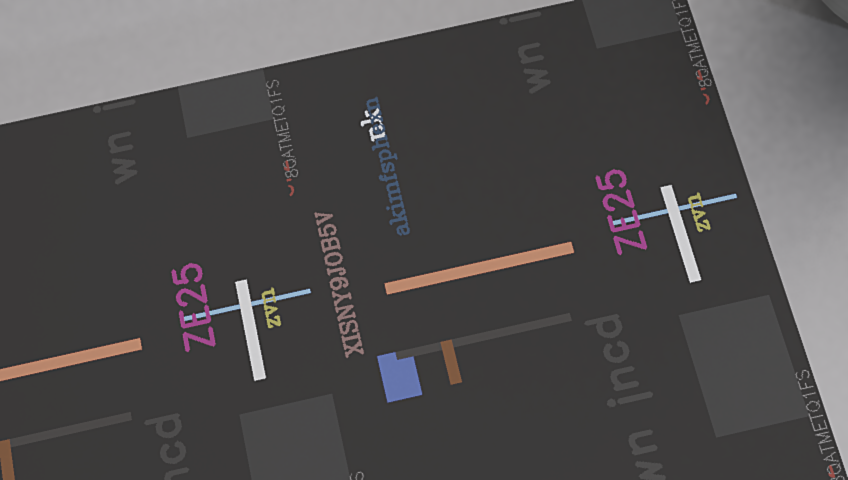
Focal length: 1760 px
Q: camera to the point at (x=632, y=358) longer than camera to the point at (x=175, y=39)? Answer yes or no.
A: No
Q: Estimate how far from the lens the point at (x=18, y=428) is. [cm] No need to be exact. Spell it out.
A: Thirty-five centimetres
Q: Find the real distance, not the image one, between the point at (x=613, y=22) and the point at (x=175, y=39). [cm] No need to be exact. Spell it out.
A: Eleven centimetres
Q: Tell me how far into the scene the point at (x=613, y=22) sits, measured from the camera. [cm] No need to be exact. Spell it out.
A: Thirty-nine centimetres
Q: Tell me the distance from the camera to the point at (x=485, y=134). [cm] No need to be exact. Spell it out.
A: Thirty-eight centimetres
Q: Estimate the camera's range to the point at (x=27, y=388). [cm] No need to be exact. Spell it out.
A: Thirty-six centimetres
